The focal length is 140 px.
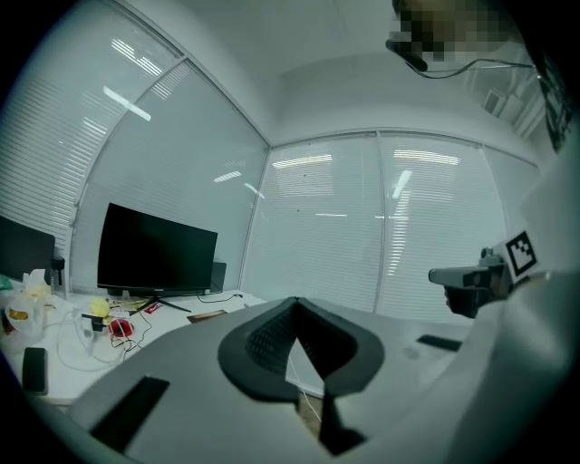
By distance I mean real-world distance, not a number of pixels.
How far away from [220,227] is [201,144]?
657 millimetres

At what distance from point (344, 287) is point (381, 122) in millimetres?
1585

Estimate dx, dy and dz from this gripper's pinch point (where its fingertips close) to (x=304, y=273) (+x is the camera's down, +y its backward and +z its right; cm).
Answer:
(26.7, -90.9, 9.5)

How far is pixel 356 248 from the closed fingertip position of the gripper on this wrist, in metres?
0.92

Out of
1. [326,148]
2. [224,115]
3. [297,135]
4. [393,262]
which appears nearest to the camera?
[393,262]

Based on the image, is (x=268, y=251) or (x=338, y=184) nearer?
(x=338, y=184)

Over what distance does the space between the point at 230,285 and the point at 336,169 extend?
1405 millimetres

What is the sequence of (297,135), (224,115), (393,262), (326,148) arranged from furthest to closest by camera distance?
1. (297,135)
2. (326,148)
3. (224,115)
4. (393,262)

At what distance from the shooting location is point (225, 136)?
945 mm

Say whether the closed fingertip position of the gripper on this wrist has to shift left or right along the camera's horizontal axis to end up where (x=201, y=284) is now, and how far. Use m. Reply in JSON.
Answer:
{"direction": "left", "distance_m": 0.556}

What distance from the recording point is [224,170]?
100.2cm

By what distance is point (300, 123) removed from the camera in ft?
4.63

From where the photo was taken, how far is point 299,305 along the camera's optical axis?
10.1cm

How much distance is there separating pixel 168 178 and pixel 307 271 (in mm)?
1141

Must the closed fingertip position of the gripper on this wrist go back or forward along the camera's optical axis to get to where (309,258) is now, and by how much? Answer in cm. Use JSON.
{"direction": "forward", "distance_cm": 91.9}

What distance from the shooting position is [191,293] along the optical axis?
0.78m

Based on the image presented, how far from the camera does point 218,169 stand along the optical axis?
95.7 centimetres

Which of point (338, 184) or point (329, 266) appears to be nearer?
point (329, 266)

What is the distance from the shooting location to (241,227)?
1234 millimetres

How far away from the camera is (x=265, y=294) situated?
43.90 inches

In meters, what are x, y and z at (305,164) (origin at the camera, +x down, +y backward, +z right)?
(-0.647, -1.233, 0.138)

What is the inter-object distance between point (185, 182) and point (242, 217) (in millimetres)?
580

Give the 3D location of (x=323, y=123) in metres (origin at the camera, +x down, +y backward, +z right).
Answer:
(-1.210, -1.276, 0.363)

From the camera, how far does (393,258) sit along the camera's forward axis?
78.5cm

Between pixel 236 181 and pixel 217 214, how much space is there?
343mm

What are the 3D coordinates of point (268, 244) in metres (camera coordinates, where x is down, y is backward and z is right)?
(0.114, -1.206, -0.204)
